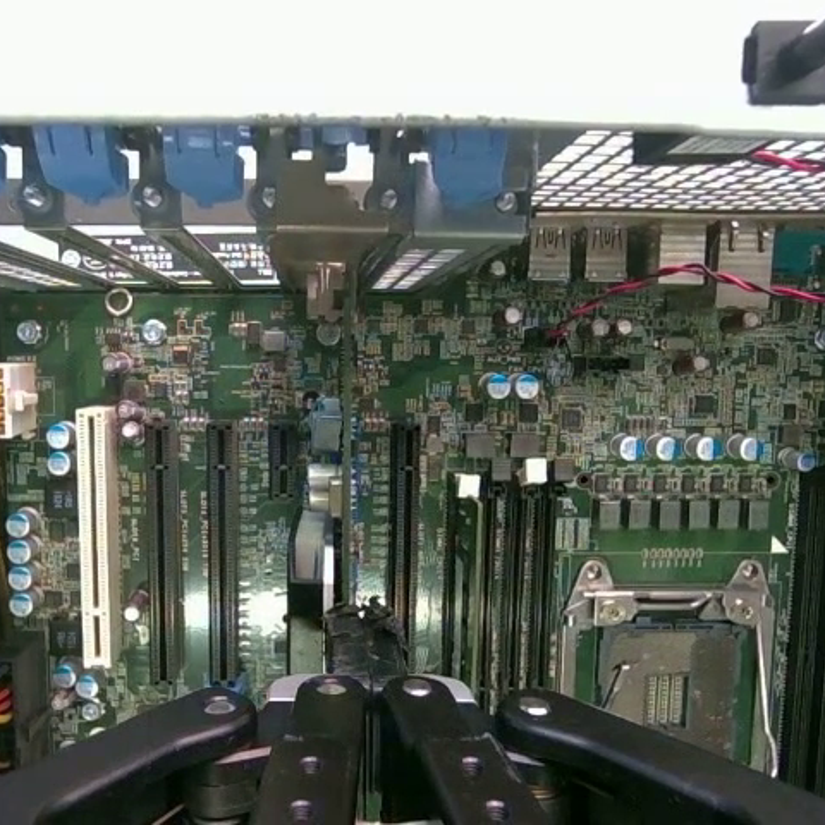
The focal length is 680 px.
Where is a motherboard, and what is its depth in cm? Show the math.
Position in the image: (559, 485)
Edges: (9, 488), (798, 516)
Apparent span = sqrt((798 - 9)^2 + (516 - 488)^2) = 789 px
Real span: about 27.4 cm
Depth = focal length * real span / apparent span = 680 * 27.4 / 789 = 23.6 cm
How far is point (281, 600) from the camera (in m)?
0.23
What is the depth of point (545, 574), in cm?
23.3
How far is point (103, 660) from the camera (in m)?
0.22
